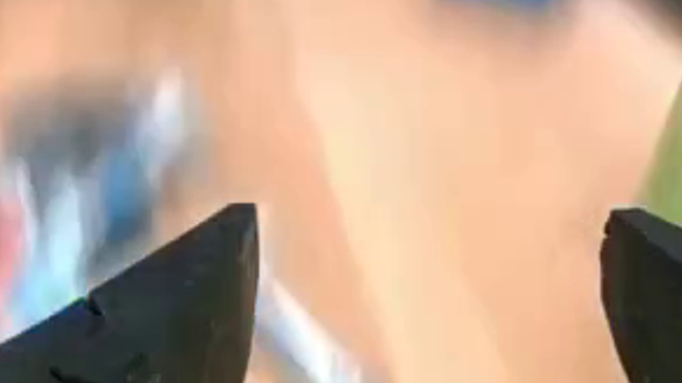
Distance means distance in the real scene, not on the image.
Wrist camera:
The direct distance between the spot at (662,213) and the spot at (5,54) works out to 37 centimeters.
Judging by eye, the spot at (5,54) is 44 centimeters from the camera.
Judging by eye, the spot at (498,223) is 37 centimeters from the camera.
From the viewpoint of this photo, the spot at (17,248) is 30 centimeters away.
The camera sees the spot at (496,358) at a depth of 32 centimeters.
